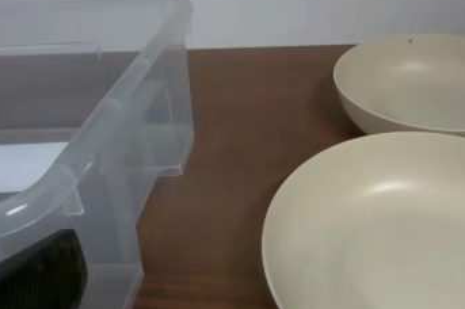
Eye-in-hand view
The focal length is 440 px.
To line up with the container at (29, 113), the gripper must shift left.
The gripper's remaining advance to be level with the container at (29, 113) is 32.4 cm.
